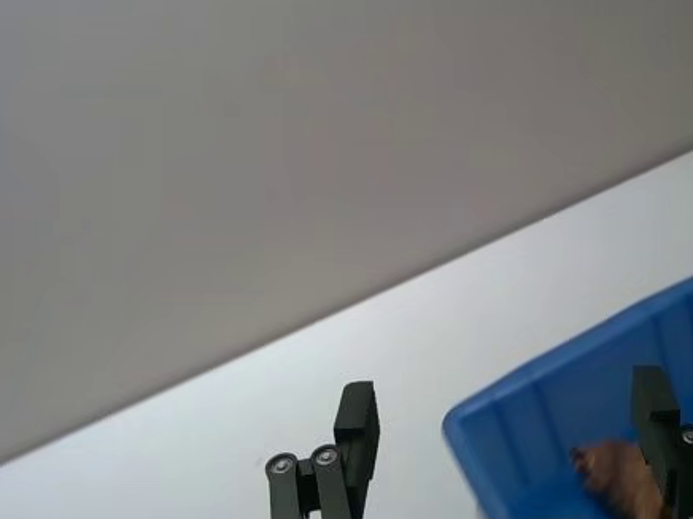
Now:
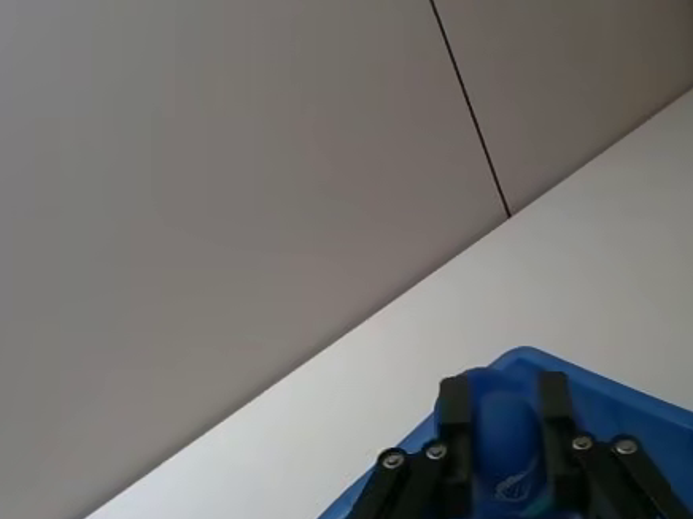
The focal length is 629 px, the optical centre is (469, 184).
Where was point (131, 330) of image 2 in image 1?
[353, 180]
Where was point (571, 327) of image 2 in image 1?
out of view
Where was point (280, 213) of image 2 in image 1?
[495, 94]
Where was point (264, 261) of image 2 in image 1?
[474, 138]
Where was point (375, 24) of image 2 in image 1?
out of view
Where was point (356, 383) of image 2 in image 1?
[543, 268]
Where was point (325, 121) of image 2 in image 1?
[551, 7]
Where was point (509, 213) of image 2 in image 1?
out of view
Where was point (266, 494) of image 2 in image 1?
[449, 347]
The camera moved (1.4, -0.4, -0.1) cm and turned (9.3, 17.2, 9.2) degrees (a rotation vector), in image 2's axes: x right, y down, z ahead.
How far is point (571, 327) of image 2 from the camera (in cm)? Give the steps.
In image 1: out of view, so can't triangulate
Estimated depth ≈ 47.2 cm
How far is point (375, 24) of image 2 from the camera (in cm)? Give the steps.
In image 1: out of view, so can't triangulate
Estimated depth ≈ 57.2 cm
